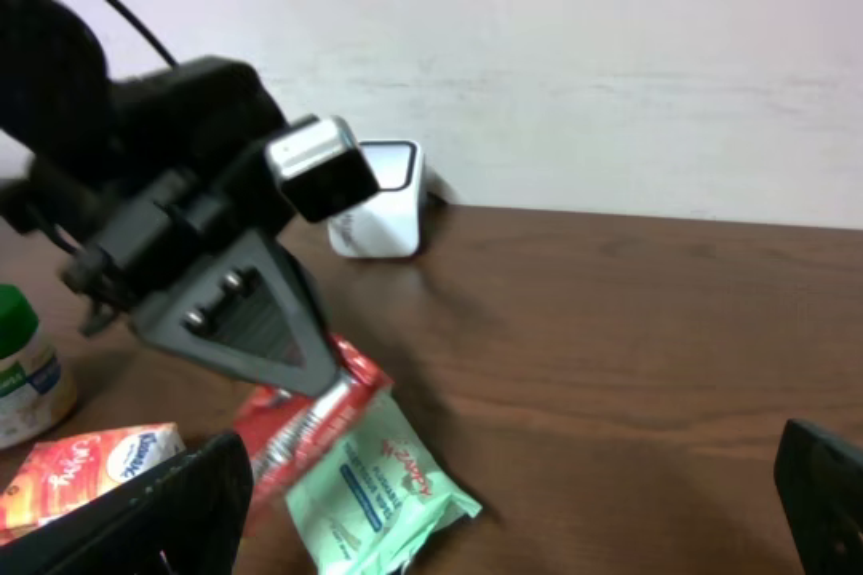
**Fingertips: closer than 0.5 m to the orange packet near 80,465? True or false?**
True

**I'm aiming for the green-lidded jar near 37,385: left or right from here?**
left

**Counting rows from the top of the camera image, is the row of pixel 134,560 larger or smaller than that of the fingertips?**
The row number is larger for pixel 134,560.

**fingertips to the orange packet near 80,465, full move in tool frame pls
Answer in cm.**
You'd move 22.6 cm left, 12.8 cm down and 13.4 cm forward.

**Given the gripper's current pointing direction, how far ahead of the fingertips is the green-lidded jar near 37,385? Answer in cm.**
About 18.5 cm along the axis.

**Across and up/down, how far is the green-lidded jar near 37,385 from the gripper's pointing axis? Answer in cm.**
It's 28.7 cm left and 11.5 cm down.

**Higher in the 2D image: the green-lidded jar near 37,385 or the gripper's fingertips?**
In the 2D image, the green-lidded jar near 37,385 appears higher than the gripper's fingertips.

